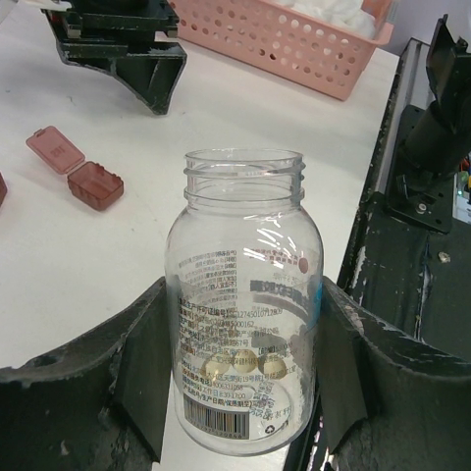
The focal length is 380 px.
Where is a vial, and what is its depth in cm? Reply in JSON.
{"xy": [243, 257], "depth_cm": 10.4}
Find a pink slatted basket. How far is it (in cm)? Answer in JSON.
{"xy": [320, 56], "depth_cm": 44.1}
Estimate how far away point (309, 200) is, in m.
0.371
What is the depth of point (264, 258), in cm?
10.5
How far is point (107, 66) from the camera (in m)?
0.310
